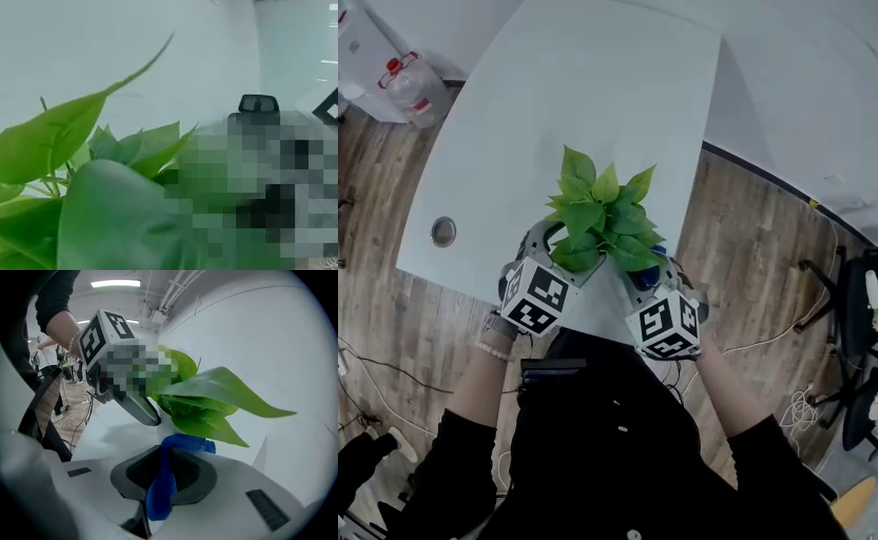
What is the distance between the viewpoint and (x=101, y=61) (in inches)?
35.34

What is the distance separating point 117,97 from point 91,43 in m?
0.29

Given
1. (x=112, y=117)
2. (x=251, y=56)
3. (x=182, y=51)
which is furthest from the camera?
(x=251, y=56)

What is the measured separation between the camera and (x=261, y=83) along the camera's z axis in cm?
232.3

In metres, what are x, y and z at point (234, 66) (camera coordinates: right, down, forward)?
(0.775, -0.817, 2.329)

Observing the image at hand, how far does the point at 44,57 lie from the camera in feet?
2.21

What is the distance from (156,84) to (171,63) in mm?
232

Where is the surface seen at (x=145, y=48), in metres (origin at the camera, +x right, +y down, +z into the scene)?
(-0.119, -0.524, 1.143)

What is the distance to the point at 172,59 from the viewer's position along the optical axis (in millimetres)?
1358

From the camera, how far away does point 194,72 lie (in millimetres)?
1593

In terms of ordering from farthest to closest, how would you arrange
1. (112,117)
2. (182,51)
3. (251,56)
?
(251,56) → (182,51) → (112,117)

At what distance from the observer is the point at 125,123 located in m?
1.02

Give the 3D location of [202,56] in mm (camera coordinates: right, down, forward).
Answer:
(297, -684, 1697)

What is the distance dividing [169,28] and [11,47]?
40.29 inches

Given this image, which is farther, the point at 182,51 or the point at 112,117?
the point at 182,51

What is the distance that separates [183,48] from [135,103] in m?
0.68

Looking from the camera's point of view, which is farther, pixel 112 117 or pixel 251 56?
pixel 251 56

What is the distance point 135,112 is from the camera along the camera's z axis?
1083mm

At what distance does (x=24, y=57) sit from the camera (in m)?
0.60

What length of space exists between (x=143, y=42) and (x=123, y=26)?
15.5 cm

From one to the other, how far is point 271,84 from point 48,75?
2.31 m

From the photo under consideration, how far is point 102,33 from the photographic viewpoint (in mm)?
904
